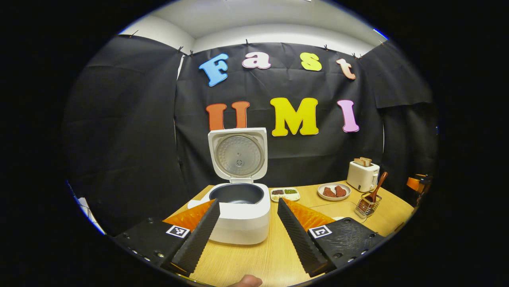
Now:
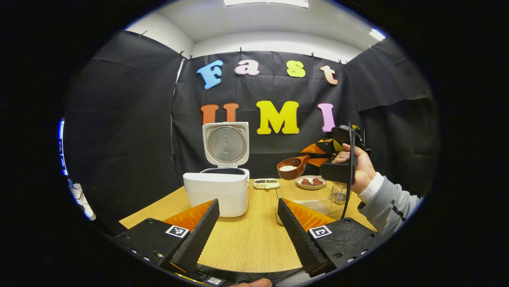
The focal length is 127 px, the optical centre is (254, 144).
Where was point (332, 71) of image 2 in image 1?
[348, 65]
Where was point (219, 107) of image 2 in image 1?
[227, 107]
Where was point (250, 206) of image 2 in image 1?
[270, 228]
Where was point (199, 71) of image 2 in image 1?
[201, 66]
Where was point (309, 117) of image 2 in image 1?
[328, 115]
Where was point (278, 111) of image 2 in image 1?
[295, 109]
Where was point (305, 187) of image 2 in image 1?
[328, 199]
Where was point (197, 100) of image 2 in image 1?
[201, 99]
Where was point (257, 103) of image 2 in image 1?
[271, 101]
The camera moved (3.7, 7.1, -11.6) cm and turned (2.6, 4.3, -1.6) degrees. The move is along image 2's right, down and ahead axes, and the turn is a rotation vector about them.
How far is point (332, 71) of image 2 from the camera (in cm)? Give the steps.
In image 1: (348, 65)
Lens distortion: too large to triangulate
Depth ~ 88.1 cm
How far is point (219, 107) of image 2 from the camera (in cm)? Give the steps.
In image 1: (227, 107)
Lens distortion: too large to triangulate
Depth ~ 95.3 cm
